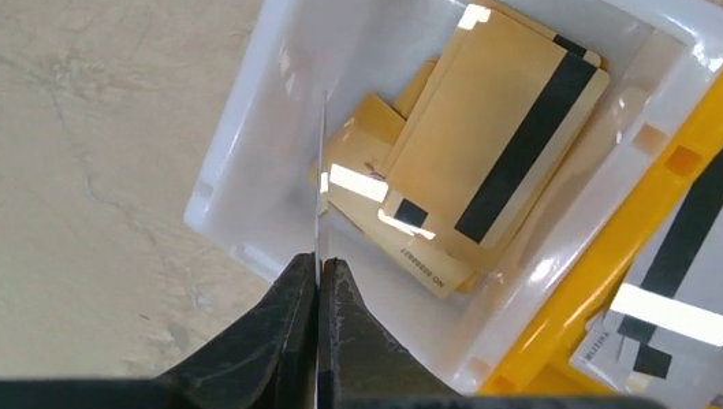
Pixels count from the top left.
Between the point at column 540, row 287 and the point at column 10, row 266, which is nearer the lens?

the point at column 540, row 287

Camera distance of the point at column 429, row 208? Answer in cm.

Depth: 25.4 cm.

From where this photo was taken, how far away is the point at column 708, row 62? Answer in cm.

The point at column 708, row 62 sits about 14.0 cm away.

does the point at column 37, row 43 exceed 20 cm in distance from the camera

Yes

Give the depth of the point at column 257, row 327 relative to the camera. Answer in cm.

Around 9.6 cm.

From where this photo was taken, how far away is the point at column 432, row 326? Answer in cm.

Its depth is about 28.0 cm.

